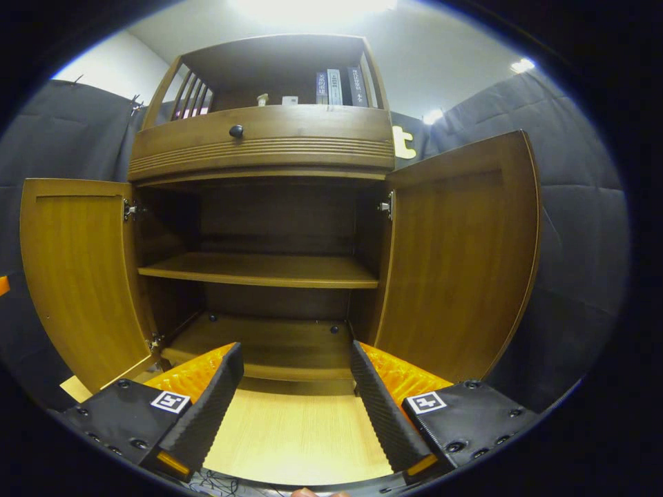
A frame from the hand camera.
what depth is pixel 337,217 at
around 72.2 cm
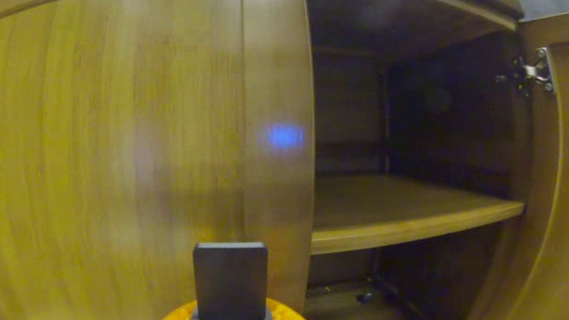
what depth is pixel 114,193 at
around 13.3 cm
